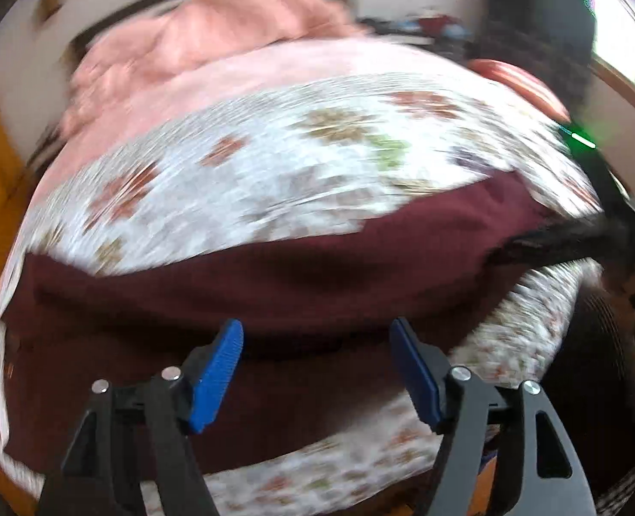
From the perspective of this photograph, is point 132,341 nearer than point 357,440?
No

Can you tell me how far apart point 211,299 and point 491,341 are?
0.23 meters

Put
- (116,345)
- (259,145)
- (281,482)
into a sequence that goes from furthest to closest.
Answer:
(259,145)
(116,345)
(281,482)

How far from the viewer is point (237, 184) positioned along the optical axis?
31.3cm

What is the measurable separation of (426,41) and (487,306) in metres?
2.05

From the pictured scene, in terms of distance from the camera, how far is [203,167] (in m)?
0.34

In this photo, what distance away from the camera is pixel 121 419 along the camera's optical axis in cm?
5.3

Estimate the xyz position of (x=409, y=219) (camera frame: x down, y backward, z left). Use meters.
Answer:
(-0.036, -0.234, -0.085)

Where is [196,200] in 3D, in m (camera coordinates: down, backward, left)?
(-0.072, -0.303, 0.153)

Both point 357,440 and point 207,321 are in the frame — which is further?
point 207,321

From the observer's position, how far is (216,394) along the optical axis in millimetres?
76

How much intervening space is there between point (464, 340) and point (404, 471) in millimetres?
113

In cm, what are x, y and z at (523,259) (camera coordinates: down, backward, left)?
(0.1, -13.8, -13.8)

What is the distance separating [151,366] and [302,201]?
0.742ft

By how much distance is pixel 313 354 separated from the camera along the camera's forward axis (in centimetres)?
18.5

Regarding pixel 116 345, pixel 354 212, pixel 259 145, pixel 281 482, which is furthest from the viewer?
pixel 259 145

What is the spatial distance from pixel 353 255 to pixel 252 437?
162 mm

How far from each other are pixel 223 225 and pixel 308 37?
126.1 cm

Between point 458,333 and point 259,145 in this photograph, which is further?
point 259,145

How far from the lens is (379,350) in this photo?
184 mm

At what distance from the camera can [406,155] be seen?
0.33 meters

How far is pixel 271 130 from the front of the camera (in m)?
0.38

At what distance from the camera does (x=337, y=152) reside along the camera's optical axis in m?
0.34
